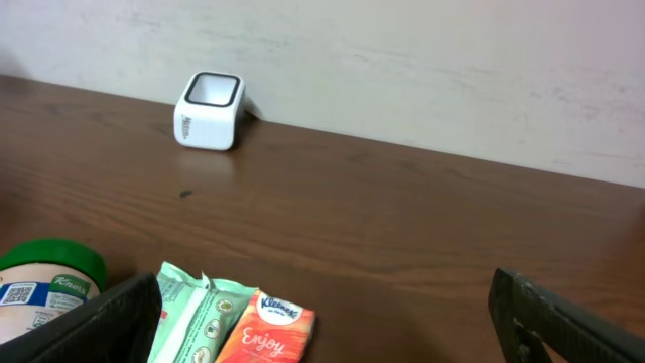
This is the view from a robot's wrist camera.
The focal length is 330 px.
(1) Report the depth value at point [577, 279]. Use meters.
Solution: 0.355 meters.
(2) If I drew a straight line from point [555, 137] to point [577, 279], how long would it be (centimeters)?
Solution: 29.0 centimeters.
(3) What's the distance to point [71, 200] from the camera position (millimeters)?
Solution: 358 millimeters.
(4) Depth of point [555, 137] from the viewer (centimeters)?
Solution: 54.9 centimeters.
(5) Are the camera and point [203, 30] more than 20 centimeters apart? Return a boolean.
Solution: True
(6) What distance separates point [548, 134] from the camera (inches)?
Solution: 21.6 inches.
